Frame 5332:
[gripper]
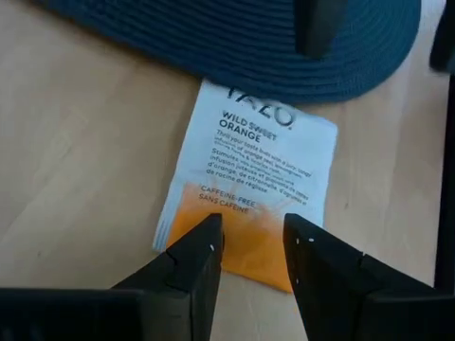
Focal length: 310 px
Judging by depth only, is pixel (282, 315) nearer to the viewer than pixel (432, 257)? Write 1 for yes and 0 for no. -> 1
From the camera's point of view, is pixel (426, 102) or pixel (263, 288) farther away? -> Pixel (426, 102)
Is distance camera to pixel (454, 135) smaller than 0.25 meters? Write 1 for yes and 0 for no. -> 1
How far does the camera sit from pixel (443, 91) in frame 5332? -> Approximately 0.189 meters
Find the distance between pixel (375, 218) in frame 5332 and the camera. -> Approximately 0.128 meters
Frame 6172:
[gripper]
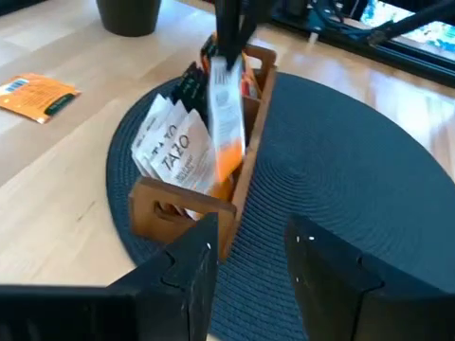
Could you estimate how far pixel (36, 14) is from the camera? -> Approximately 0.444 meters
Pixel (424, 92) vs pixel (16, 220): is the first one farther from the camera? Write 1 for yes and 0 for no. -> 1
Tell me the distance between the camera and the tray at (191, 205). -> Approximately 0.198 meters
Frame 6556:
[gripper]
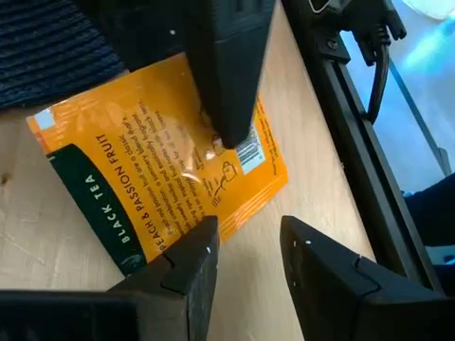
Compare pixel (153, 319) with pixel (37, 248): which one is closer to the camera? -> Pixel (153, 319)
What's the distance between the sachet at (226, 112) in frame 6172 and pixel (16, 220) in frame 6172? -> Approximately 0.180 meters
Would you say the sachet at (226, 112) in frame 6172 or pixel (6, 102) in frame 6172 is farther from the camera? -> Pixel (6, 102) in frame 6172
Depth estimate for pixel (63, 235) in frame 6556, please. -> Approximately 0.092 meters
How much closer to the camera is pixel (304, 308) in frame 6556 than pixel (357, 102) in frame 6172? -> 0.373 meters
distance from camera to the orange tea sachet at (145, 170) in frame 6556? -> Approximately 0.091 meters
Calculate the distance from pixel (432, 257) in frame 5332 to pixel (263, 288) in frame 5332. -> Approximately 0.090 meters
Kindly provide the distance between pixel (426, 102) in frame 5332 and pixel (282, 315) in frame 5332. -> Approximately 0.150 meters
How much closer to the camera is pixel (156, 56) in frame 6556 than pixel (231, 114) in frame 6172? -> 0.121 meters
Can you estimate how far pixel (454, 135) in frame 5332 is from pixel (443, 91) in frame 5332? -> Approximately 0.030 meters
